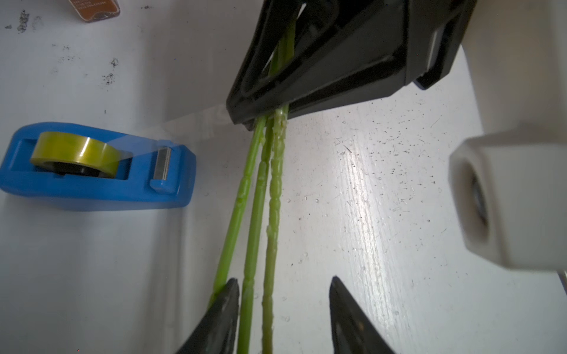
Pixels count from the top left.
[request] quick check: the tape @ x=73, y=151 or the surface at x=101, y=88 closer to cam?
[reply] the tape @ x=73, y=151
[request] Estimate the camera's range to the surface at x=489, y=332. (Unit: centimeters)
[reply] 18.7 cm
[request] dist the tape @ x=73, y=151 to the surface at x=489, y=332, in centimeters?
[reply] 37.2 cm
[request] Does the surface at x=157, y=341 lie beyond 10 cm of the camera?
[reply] yes
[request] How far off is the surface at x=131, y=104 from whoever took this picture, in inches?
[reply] 8.3 in
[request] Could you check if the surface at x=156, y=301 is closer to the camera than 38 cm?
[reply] yes
